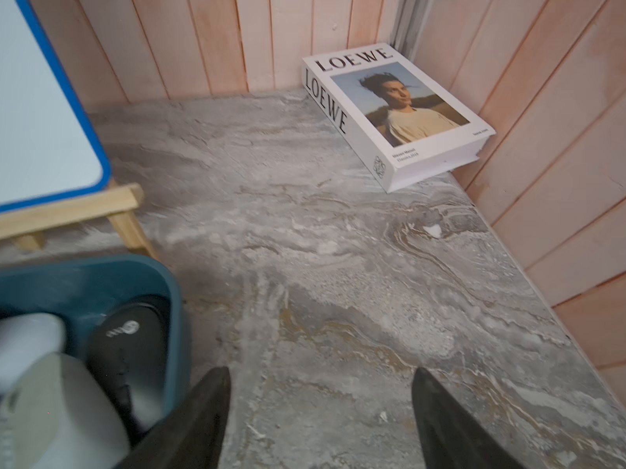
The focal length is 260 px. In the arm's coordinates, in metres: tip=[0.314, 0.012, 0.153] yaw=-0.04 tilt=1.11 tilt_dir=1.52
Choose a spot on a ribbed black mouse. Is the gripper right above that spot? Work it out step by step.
Ribbed black mouse: at (125, 360)
Where the gripper would land: (316, 415)
Offset right in the picture: about -0.150 m
Offset up in the picture: about 0.030 m
Picture right, in the arm's axes = (cos(yaw), sin(yaw)) = (cos(-0.04), sin(-0.04)) = (0.999, -0.040)
Picture up, in the arm's axes = (-sin(yaw), cos(yaw)) = (0.040, 0.999)
Move = offset right * picture right + offset up * picture up = -0.150 * (0.999, -0.040) + 0.030 * (0.040, 0.999) = (-0.149, 0.036) m
Target = tip + move = (0.314, 0.012) + (-0.149, 0.036) = (0.165, 0.048) m
Distance to move = sqrt((-0.149)^2 + 0.036^2) = 0.153 m
Lined up (within 0.02 m)? 0.153 >= 0.02, so no
